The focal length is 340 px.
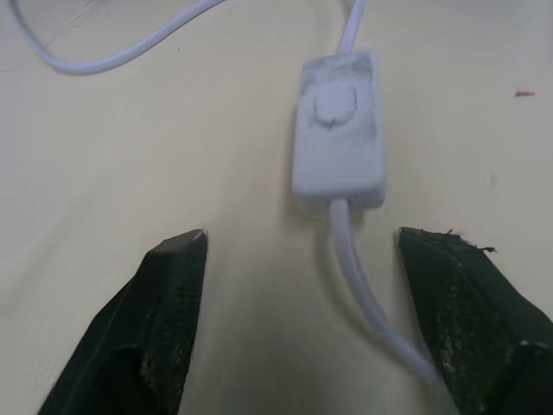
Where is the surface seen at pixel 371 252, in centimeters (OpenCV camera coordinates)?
(2.8, 1.3, 10.2)

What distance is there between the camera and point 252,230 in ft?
0.372

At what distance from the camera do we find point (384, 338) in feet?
0.285

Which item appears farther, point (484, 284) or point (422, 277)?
point (422, 277)

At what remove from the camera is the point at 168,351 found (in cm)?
6.7

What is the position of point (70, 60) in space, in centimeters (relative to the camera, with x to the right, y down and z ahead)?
(-11.7, -8.4, 19.0)

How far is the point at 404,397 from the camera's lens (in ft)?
0.267

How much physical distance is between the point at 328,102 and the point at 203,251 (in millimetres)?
57

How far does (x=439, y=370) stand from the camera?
76 mm

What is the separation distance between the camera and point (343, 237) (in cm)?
9.0

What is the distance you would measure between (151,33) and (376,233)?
17.0 centimetres

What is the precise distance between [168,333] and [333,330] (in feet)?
0.150

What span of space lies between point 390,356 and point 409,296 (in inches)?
0.67

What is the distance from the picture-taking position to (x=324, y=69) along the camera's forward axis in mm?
110

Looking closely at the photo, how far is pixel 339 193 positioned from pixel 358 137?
16mm

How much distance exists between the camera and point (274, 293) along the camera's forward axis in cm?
10.1

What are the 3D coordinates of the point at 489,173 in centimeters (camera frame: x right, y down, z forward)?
(7.2, -1.2, 11.4)

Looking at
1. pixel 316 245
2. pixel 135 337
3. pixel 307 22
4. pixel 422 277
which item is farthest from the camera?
pixel 307 22

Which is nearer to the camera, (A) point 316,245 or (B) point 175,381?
(B) point 175,381

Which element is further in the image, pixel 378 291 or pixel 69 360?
pixel 378 291

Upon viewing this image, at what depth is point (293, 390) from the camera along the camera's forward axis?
0.085m

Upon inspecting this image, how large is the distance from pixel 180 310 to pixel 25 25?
0.246 m

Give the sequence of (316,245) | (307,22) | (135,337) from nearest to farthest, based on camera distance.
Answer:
(135,337), (316,245), (307,22)
